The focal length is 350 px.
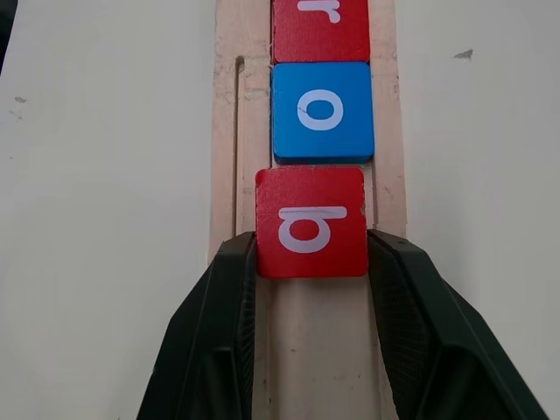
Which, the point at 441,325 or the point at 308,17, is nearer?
the point at 441,325

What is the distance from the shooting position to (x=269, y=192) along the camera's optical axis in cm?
9.0

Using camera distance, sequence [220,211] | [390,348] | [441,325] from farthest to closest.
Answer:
[220,211] → [390,348] → [441,325]

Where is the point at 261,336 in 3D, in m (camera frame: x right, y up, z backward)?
(-0.004, -0.035, -0.096)

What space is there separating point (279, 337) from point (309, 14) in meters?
0.10

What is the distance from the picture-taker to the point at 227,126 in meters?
0.11

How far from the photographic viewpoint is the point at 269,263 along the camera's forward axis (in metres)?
0.09

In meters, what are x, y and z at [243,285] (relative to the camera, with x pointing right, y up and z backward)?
(-0.007, -0.016, -0.072)

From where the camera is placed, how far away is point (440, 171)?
0.414ft

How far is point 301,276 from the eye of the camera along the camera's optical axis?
8.7cm

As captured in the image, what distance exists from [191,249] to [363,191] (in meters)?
0.07

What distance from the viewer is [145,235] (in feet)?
0.42

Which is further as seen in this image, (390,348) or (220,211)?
(220,211)

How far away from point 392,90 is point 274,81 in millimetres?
38

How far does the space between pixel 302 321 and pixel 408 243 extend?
0.120ft

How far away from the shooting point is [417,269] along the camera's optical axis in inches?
2.87

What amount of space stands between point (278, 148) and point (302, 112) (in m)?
0.01

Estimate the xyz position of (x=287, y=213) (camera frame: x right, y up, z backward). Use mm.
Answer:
(3, -1, -90)

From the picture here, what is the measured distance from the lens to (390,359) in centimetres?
8.3

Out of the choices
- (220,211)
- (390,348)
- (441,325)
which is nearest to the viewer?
(441,325)

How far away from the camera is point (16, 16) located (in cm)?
14.1

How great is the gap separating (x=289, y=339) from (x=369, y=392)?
0.03 m

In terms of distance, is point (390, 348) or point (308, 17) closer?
point (390, 348)
